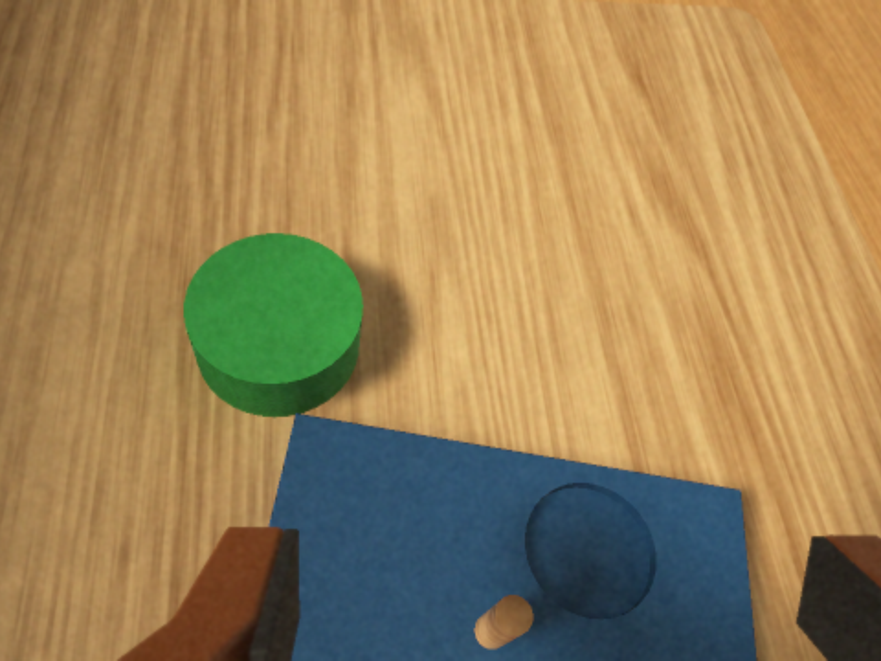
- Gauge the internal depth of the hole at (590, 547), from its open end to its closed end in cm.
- approximately 0.5 cm
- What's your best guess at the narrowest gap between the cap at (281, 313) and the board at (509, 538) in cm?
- approximately 0.5 cm
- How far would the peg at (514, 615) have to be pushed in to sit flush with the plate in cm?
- approximately 2.7 cm
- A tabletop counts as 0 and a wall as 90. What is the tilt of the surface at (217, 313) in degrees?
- approximately 0°
